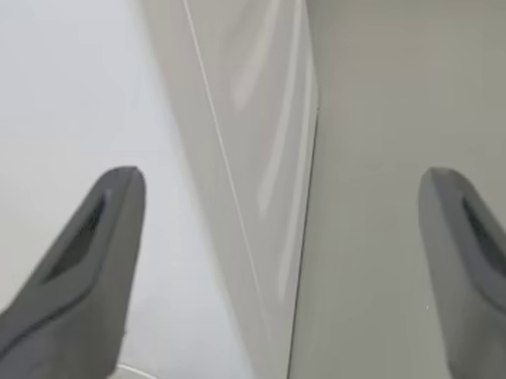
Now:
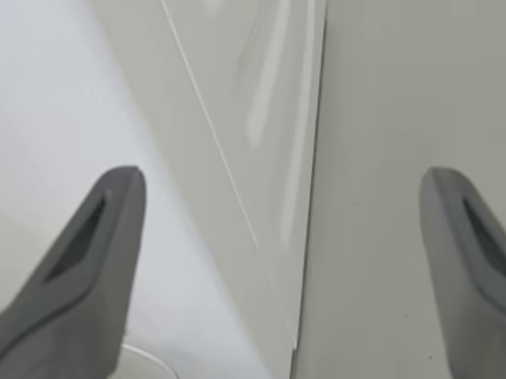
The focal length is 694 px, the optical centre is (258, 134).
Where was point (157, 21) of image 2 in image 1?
[207, 115]
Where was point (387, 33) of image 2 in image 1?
[373, 127]
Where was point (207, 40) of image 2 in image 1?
[235, 129]
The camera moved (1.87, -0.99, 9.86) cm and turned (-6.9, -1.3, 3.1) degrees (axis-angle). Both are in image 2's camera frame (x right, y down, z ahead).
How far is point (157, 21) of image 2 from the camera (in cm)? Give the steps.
Match in image 1: (207, 115)
Lens distortion: small
Without the rotation = (207, 115) rotated by (6.9, 1.3, -3.1) degrees = (219, 33)
Disparity in x = 219 − 157 = 62 px
Pixels from centre = 219 − 258 = -39 px
Depth = (focal length × move right − pixels from centre × move ahead) / disparity = (694 × 1.87 − (-39) × 9.86) / 62 = (1297.78 − (-384.54)) / 62 = 1682.32 / 62 = 27.1 cm
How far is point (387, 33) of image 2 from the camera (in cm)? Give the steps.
Match in image 1: (373, 127)
Lens distortion: small
Without the rotation = (373, 127) rotated by (6.9, 1.3, -3.1) degrees = (388, 36)
Disparity in y = 36 − 33 = 3 px, too small to triangulate
Depth ≈ 72.4 cm
